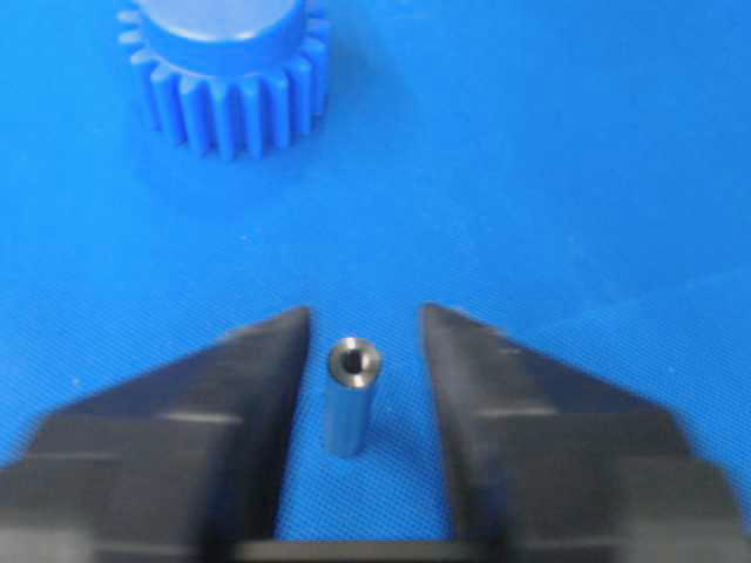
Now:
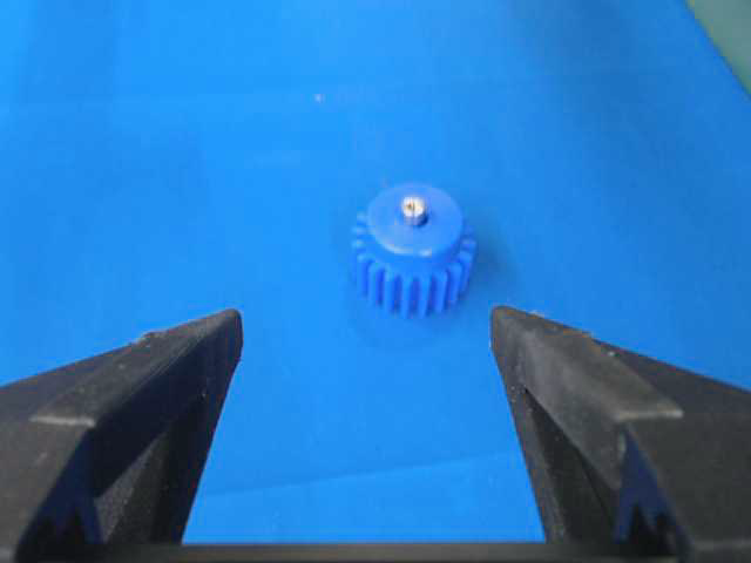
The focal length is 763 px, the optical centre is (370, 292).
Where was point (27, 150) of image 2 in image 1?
out of view
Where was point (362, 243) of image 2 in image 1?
[136, 35]
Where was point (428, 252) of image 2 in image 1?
[249, 35]
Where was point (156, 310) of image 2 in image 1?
out of view
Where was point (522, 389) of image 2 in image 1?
on the gripper
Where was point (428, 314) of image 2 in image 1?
[265, 154]
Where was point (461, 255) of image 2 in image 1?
[308, 44]
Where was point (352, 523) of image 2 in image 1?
hidden
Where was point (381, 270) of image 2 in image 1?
[174, 77]
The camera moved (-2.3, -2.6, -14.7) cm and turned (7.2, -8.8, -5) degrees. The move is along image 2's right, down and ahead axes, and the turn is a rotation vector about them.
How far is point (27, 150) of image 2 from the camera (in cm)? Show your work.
Same point in image 1: out of view, so can't triangulate
Depth by eye ~ 46.6 cm
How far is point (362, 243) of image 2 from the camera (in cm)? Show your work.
Same point in image 1: (136, 35)
Lens distortion: small
Corrected for the turn = (136, 35) rotated by (-7.2, 8.8, 5) degrees = (282, 131)
Parallax in y = 131 - 243 = -112 px
Pixels from centre = 131 - 292 = -161 px
Depth = (focal length * move down - pixels from centre * move ahead) / parallax = (763 * (-2.6) - (-161) * (-14.7)) / (-112) = (-1983.8 - 2366.7) / (-112) = -4350.5 / (-112) = 38.8 cm
